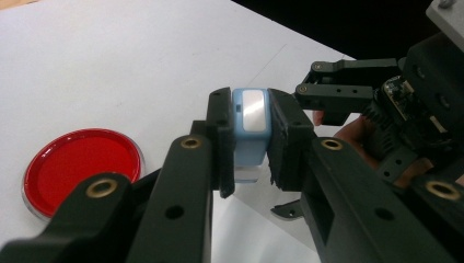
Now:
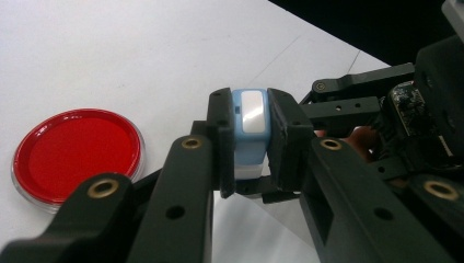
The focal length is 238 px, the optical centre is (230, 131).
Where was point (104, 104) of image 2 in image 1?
[104, 123]
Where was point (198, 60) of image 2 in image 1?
[190, 75]
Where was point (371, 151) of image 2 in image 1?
hidden
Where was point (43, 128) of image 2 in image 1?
[49, 150]
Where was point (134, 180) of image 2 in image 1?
hidden
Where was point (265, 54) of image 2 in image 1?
[254, 64]
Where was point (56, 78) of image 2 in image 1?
[57, 101]
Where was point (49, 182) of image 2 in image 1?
[58, 200]
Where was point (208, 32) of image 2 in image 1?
[198, 47]
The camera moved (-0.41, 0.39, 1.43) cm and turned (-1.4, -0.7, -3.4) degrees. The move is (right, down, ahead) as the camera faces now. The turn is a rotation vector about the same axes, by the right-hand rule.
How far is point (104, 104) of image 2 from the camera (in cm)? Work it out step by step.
Same point in image 1: (104, 123)
Lens distortion: small
Corrected for the turn = (104, 123) rotated by (1.4, 0.7, 3.4) degrees = (108, 110)
Parallax in y = 110 - 104 = 6 px, too small to triangulate
Estimated depth: about 20.8 cm
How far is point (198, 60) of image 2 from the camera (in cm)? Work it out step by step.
Same point in image 1: (190, 75)
Lens distortion: small
Corrected for the turn = (190, 75) rotated by (1.4, 0.7, 3.4) degrees = (196, 67)
Parallax in y = 67 - 60 = 7 px, too small to triangulate
Estimated depth: about 28.0 cm
